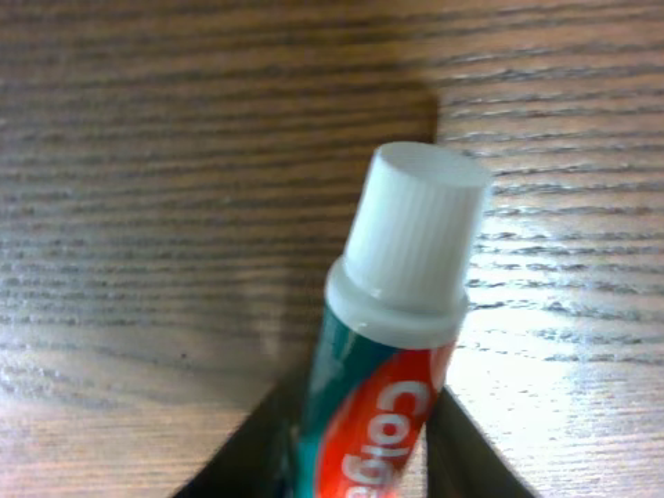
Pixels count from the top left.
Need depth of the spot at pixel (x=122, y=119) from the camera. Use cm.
6.8
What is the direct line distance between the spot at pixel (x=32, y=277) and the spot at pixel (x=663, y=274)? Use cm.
11.4
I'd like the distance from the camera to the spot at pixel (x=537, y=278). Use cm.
8.0
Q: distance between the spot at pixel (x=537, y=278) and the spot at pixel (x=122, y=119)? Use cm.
7.4
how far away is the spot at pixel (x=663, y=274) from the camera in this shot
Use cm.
7.9
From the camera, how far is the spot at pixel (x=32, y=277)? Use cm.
8.2
